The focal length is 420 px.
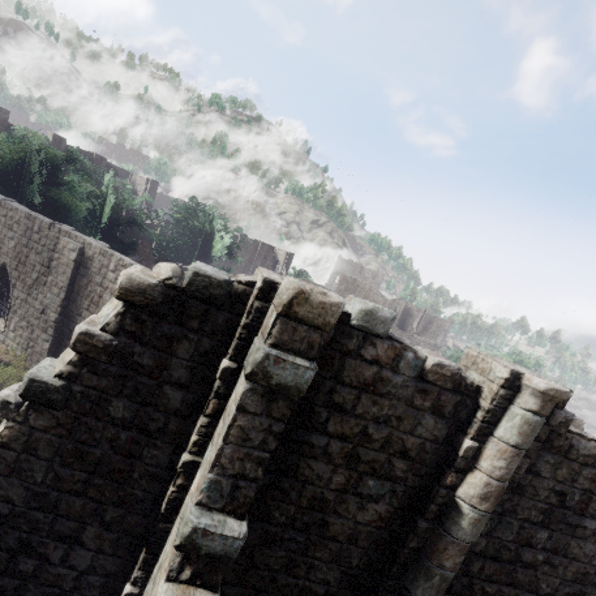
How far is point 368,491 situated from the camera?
7153 mm

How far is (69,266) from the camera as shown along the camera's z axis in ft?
59.1

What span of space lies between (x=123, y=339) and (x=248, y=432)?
239 cm

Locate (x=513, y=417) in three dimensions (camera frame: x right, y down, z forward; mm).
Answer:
(3491, 1992, 6833)

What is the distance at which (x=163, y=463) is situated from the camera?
21.4 feet

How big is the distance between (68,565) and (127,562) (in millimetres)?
981

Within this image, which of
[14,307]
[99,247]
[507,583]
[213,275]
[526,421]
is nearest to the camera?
[213,275]

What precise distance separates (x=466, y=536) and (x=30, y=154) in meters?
32.7

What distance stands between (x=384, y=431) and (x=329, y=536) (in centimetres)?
224

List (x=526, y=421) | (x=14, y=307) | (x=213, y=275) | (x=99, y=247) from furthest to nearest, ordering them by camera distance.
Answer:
(x=14, y=307), (x=99, y=247), (x=526, y=421), (x=213, y=275)

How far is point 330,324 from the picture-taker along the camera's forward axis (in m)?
5.43

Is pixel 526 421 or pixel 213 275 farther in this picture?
pixel 526 421

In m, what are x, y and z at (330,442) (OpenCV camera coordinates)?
(0.54, 2.49, 6.90)

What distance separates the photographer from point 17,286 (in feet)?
64.2

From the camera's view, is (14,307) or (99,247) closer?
(99,247)

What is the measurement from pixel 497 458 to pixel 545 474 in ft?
5.25

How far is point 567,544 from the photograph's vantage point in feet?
26.0

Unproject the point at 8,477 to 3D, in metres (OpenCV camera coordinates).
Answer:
(-4.63, 2.88, 6.14)

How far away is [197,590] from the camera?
5124 mm

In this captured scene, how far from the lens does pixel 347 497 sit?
7.11m

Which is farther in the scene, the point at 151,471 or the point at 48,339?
the point at 48,339

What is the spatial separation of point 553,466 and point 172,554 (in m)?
6.80

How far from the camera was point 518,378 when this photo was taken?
6.90 meters
